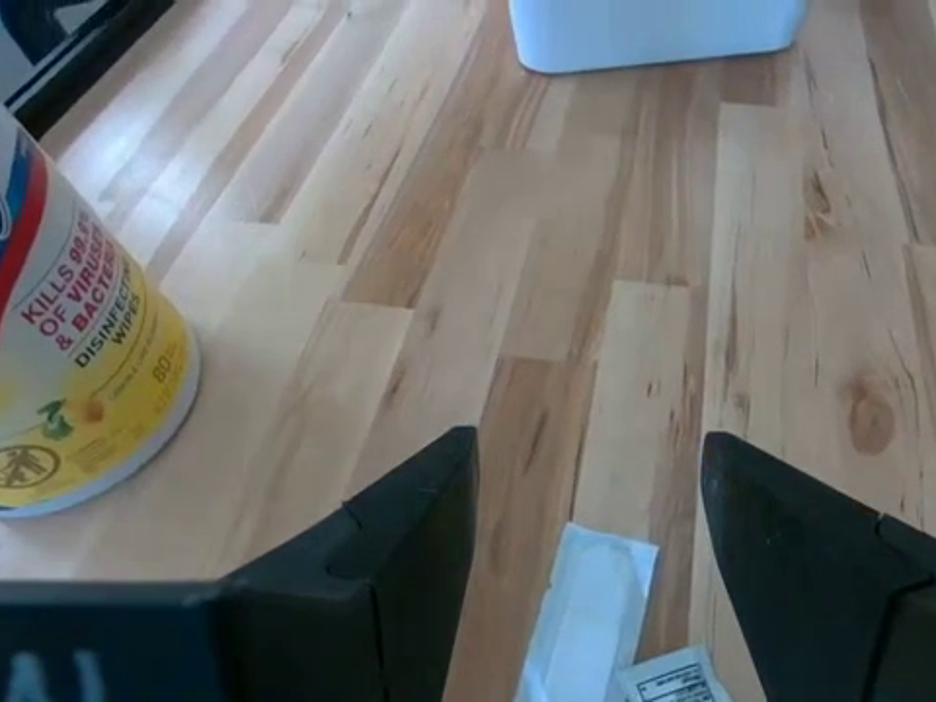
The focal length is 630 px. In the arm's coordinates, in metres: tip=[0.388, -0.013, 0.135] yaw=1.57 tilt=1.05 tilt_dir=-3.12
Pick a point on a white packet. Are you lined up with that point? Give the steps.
White packet: at (587, 597)
Going straight down, the gripper lands at: (592, 663)
Error right in the picture ≈ -0.001 m
Error up in the picture ≈ 0.021 m
Picture right, in the arm's axes = (cos(yaw), sin(yaw)) = (cos(1.57), sin(1.57)) = (0.001, 1.000)
Picture up, in the arm's axes = (-sin(yaw), cos(yaw)) = (-1.000, 0.001)
Move = error right * picture right + error up * picture up = -0.001 * (0.001, 1.000) + 0.021 * (-1.000, 0.001) = (-0.021, -0.001) m
New position = tip + move = (0.388, -0.013) + (-0.021, -0.001) = (0.367, -0.014) m
Distance to move = sqrt((-0.021)^2 + (-0.001)^2) = 0.021 m
Lined up (within 0.02 m)? 0.021 >= 0.02, so no
